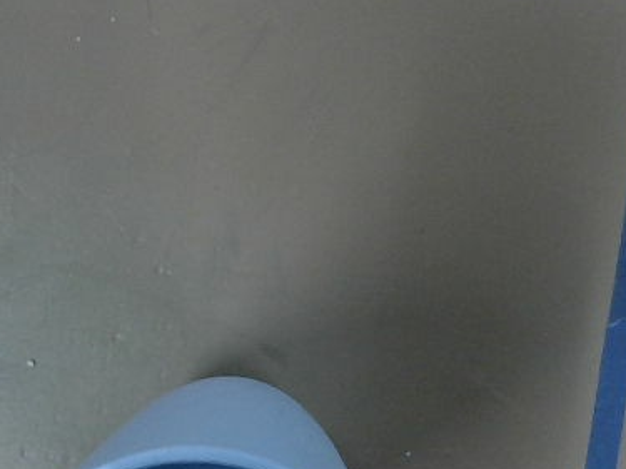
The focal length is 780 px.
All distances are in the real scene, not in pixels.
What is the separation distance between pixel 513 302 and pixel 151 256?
0.113 meters

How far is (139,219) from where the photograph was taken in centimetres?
23.7

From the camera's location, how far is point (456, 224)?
240 mm

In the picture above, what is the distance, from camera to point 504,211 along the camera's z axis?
24.0cm

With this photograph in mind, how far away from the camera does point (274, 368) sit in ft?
0.791

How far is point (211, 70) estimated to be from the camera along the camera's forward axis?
23.4 cm

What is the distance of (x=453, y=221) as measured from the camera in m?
0.240

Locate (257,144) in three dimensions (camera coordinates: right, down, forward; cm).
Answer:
(-1.7, -2.7, 23.6)

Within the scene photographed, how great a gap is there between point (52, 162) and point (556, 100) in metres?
0.153

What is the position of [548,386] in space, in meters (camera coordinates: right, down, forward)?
(0.073, 0.047, 0.244)

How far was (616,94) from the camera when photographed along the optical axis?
23.9 cm

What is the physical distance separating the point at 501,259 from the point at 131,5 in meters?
0.135

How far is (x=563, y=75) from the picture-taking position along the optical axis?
238 mm

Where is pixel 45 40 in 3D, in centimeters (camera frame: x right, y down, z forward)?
(-8.0, -5.8, 23.2)

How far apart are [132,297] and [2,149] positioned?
60 millimetres

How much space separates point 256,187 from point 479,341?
8.4 centimetres

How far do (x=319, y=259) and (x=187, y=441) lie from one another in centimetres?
9.9

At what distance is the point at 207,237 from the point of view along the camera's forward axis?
0.238 meters
